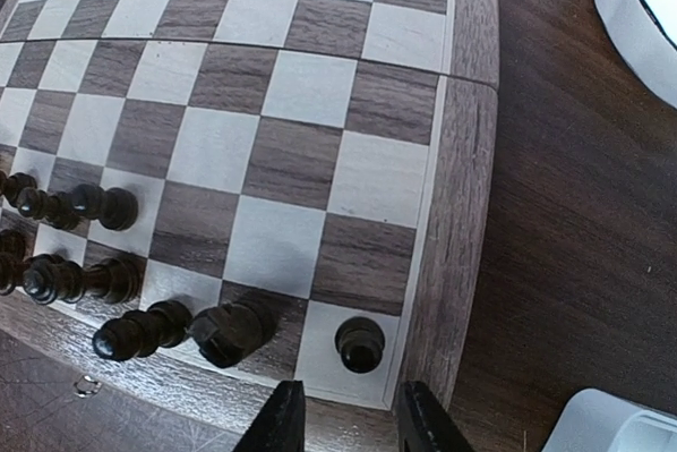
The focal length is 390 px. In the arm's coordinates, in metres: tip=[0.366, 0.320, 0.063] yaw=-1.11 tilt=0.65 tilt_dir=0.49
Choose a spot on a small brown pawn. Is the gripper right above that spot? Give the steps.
Small brown pawn: pixel (129, 337)
Where the gripper would land: (353, 378)
Gap right in the picture ≈ -0.059 m
Gap up in the picture ≈ 0.016 m
Picture right, in the arm's axes = (cos(yaw), sin(yaw)) = (cos(-1.11), sin(-1.11)) = (0.445, -0.896)
Picture up, in the arm's axes = (-sin(yaw), cos(yaw)) = (0.896, 0.445)
Move = gap right × picture right + gap up × picture up = -0.059 × (0.445, -0.896) + 0.016 × (0.896, 0.445) = (-0.012, 0.060) m
Goal = tip + move = (0.366, 0.320) + (-0.012, 0.060) = (0.354, 0.380) m
Length of the move = √((-0.012)² + 0.060²) = 0.061 m
Lined up (within 0.02 m)? 0.061 ≥ 0.02, so no
